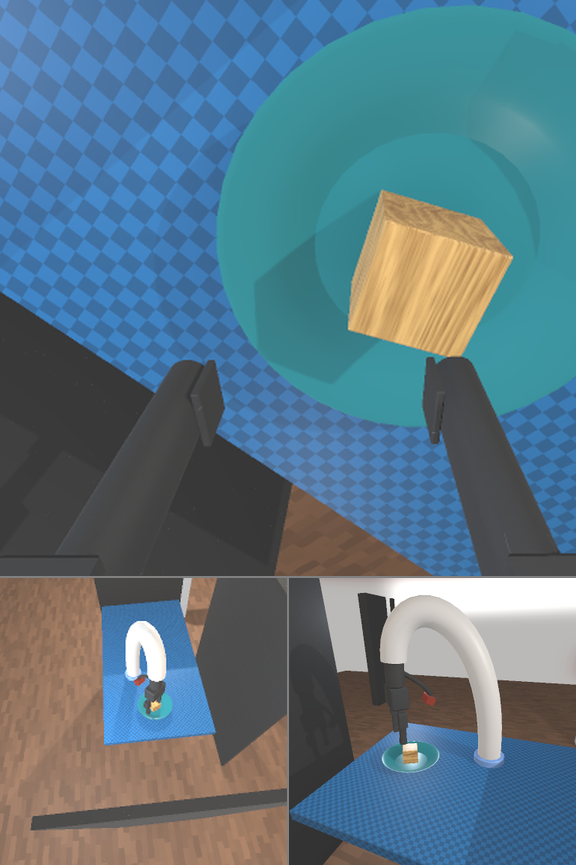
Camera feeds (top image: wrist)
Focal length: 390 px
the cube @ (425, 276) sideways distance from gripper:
3.5 cm right
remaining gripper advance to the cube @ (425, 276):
2.1 cm
